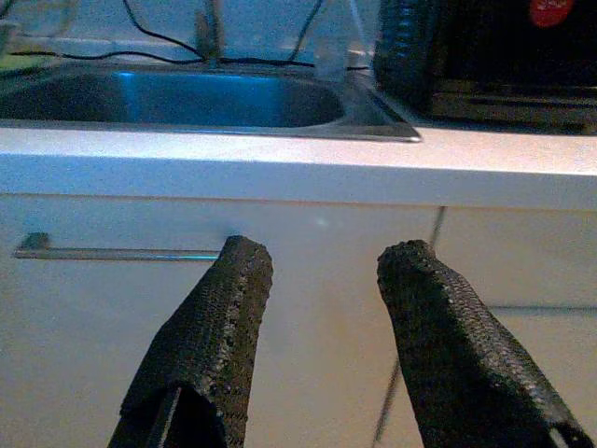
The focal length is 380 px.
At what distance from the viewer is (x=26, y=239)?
346 millimetres

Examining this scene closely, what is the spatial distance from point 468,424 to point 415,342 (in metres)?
0.020

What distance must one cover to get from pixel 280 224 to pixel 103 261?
0.576 feet

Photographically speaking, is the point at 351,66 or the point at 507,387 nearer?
the point at 507,387

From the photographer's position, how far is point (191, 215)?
1.106 ft

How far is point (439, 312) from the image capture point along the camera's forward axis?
0.234ft

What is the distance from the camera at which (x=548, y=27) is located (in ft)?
1.479

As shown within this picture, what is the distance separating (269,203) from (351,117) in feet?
0.633

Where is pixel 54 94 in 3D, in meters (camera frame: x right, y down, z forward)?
(-0.387, -0.200, 0.601)

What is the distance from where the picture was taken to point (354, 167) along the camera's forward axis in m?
0.316

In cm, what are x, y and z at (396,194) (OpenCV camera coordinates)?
(8.8, -2.1, 32.7)

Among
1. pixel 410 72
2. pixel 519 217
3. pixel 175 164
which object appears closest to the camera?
pixel 175 164

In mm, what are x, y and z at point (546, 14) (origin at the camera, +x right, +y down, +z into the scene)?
(298, -243, 444)

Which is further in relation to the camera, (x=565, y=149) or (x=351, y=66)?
(x=351, y=66)

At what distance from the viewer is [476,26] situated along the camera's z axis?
1.369 feet

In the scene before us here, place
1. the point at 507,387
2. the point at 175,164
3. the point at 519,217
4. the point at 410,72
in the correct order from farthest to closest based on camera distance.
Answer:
the point at 410,72
the point at 519,217
the point at 175,164
the point at 507,387

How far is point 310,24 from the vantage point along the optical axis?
0.753 meters

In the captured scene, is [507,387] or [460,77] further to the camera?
[460,77]

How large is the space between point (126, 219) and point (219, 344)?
0.308 metres

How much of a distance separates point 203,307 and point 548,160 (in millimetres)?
395

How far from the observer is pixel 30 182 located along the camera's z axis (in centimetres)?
31.3

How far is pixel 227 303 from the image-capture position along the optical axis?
0.231 feet

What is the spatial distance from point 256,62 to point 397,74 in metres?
0.345
